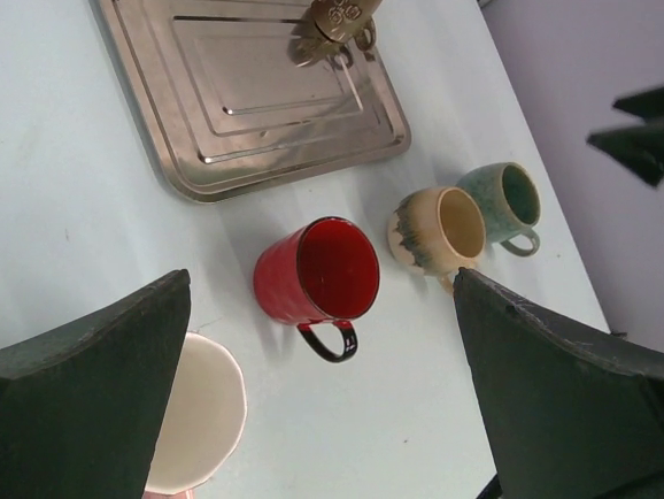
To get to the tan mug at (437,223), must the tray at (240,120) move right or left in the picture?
right
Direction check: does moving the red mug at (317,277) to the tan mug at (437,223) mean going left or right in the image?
right
